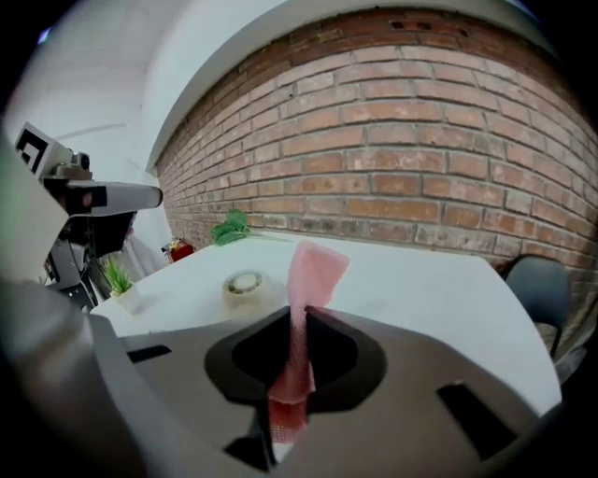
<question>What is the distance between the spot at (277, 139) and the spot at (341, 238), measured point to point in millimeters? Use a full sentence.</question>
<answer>A string stretched from the spot at (277, 139) to the spot at (341, 238) would measure 352 millimetres.</answer>
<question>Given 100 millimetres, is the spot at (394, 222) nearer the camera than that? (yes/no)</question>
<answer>no</answer>
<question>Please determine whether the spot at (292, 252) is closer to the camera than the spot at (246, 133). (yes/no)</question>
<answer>yes</answer>
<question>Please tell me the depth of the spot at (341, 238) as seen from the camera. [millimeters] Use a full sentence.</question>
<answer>The spot at (341, 238) has a depth from the camera of 388 millimetres.</answer>
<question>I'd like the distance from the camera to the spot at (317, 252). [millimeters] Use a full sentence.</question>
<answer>From where the picture was taken, the spot at (317, 252) is about 112 millimetres away.</answer>
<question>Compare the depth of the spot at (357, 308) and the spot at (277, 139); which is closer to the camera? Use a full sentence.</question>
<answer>Of the spot at (357, 308) and the spot at (277, 139), nearest the camera position is the spot at (357, 308).</answer>
